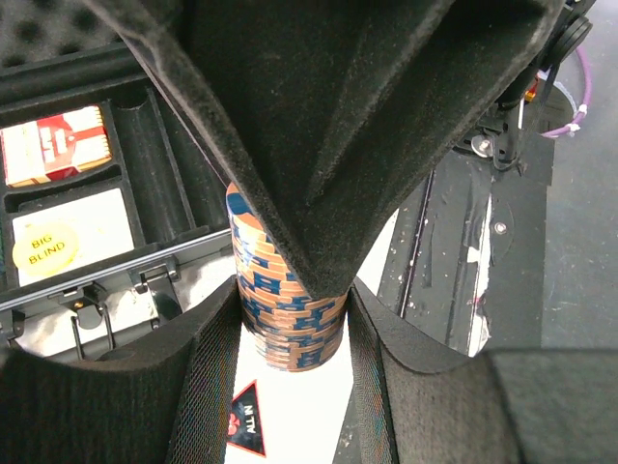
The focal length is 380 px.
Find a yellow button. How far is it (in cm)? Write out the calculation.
Position in the image: (48, 248)
Edges: (13, 249), (77, 249)
Size in the image = 77 - 13 = 64 px
Actual size: about 5.2 cm
Distance = focal length * actual size / size in the image = 380 * 5.2 / 64 = 30.9 cm
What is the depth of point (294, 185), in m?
0.07
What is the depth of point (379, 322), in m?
0.10
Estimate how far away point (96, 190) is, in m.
0.35
